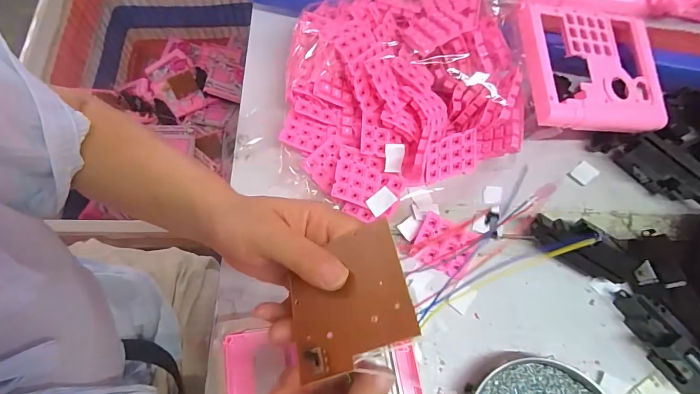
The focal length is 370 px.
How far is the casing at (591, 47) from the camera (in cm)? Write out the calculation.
Edge pixels: (525, 65), (656, 65)
True size ≈ 13.5 cm
Size in the image = 656 − 525 = 131 px
Distance from the camera = focal length × true size ÷ size in the image = 370 × 13.5 ÷ 131 = 38.1 cm
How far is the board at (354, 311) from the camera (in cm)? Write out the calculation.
Edge pixels: (383, 218), (302, 383)
True size ≈ 10.0 cm
Size in the image = √((383 − 302)² + (383 − 218)²) = 184 px
Distance from the camera = focal length × true size ÷ size in the image = 370 × 10.0 ÷ 184 = 20.1 cm
